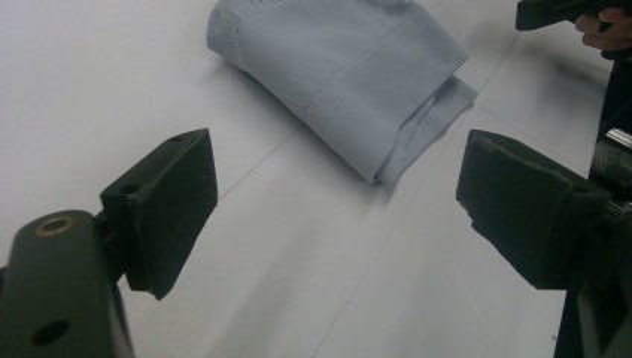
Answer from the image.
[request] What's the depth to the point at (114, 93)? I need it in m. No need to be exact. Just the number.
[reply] 0.21
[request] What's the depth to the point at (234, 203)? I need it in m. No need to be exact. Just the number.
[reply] 0.19
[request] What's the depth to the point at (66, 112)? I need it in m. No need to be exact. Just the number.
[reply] 0.20
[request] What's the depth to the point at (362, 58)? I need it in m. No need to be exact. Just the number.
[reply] 0.22
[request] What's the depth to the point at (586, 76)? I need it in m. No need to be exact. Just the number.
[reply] 0.35
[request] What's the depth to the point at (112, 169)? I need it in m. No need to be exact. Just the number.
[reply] 0.18
